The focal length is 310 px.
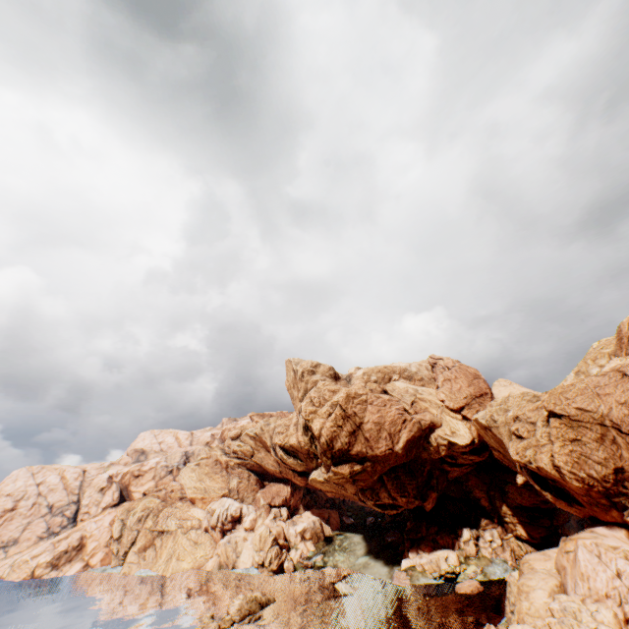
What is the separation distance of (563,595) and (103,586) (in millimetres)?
84830

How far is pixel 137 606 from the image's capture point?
54656mm

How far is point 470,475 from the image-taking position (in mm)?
69562

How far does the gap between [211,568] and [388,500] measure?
4696 centimetres

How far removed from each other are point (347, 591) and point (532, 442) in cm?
4098

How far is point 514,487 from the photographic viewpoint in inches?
2511

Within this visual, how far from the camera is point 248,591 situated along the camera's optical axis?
57906 mm

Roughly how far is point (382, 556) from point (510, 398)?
142ft

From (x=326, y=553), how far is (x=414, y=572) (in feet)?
73.4

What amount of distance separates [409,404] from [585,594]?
36541 mm

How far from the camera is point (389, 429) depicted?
56.3m

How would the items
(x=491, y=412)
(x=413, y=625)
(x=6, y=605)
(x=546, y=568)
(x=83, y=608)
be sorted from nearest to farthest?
(x=546, y=568) < (x=413, y=625) < (x=491, y=412) < (x=83, y=608) < (x=6, y=605)

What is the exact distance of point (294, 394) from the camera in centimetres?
7700

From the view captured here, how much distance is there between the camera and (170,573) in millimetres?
72188

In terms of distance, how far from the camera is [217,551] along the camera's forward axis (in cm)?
7719

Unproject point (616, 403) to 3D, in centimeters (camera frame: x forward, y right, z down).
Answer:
(3325, 3195, 940)

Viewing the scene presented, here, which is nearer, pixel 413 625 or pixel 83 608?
pixel 413 625

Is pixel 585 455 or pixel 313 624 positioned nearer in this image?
pixel 585 455

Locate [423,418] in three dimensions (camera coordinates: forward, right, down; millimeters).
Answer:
(59656, 20600, 19668)

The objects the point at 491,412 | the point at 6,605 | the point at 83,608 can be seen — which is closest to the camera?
the point at 491,412

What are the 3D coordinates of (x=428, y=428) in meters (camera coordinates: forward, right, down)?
(59.25, 21.39, 21.57)

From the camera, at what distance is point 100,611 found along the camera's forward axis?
176 ft

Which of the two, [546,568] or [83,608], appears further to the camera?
[83,608]
